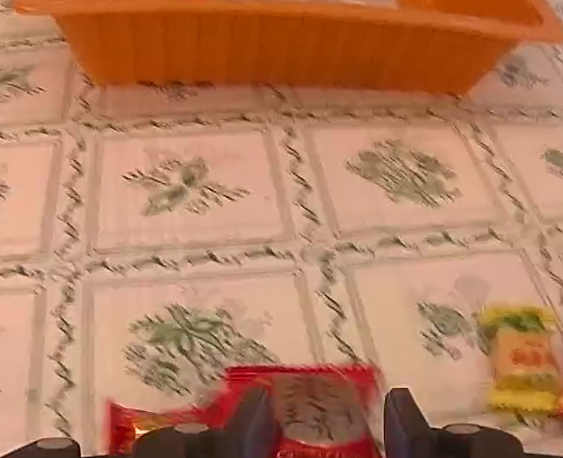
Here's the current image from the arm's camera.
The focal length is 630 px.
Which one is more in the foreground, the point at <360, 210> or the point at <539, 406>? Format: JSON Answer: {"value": "point at <539, 406>"}
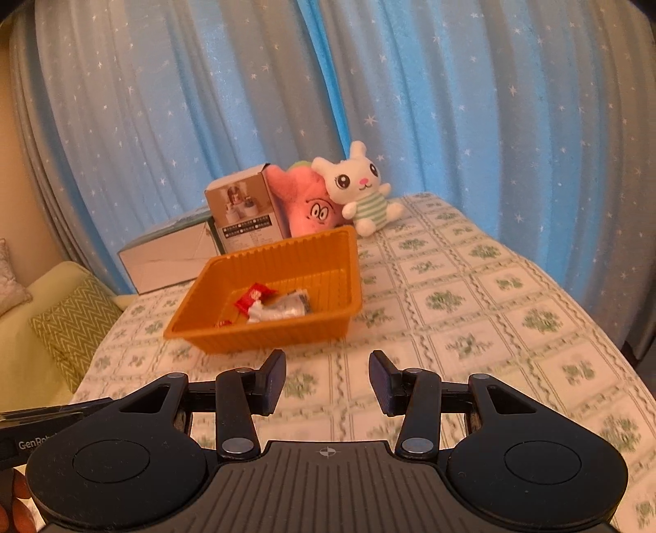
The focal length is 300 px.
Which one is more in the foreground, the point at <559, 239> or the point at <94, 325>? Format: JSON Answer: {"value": "point at <559, 239>"}
